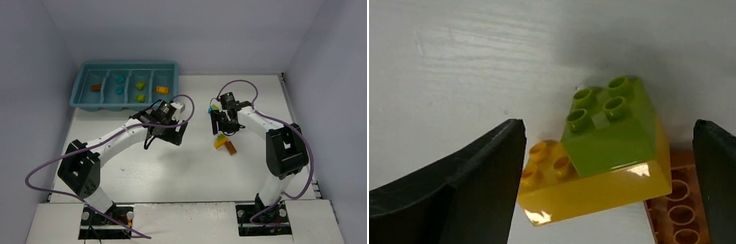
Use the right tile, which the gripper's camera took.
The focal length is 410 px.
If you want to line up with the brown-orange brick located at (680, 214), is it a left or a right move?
Right
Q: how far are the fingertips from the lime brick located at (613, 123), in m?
0.003 m
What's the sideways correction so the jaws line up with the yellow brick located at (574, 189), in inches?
0.5 in to the left
